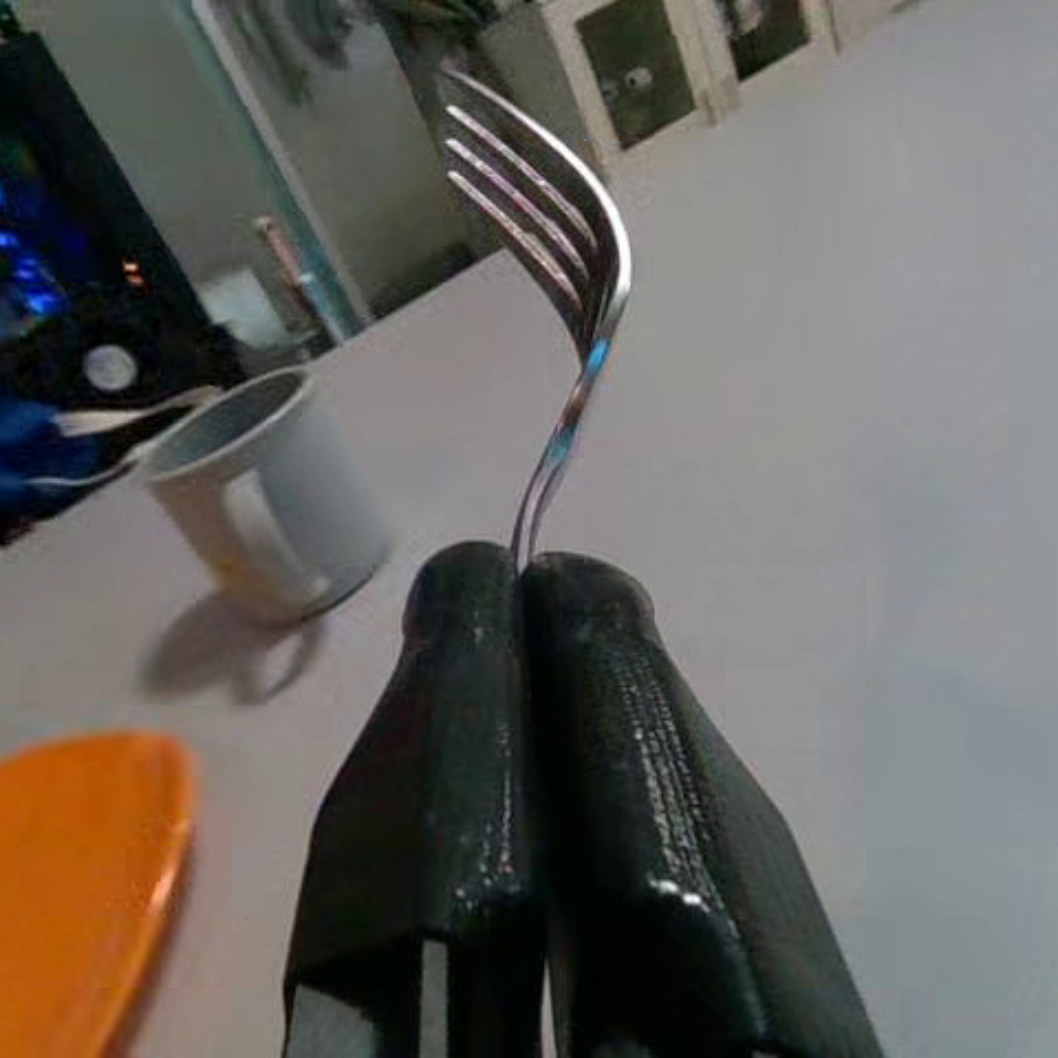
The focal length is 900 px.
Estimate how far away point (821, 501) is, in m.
0.259
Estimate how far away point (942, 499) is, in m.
0.235
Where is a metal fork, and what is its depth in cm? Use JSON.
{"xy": [565, 245], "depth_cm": 12.0}
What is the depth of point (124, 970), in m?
0.213
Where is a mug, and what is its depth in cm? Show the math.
Location: (267, 497)
Opposite edges: (192, 550), (353, 458)
Size in the image = √((353 - 192)² + (550 - 458)²) = 185 px
Real size ≈ 7.1 cm
Depth = focal length × real size / size in the image = 900 × 7.1 / 185 = 34.5 cm
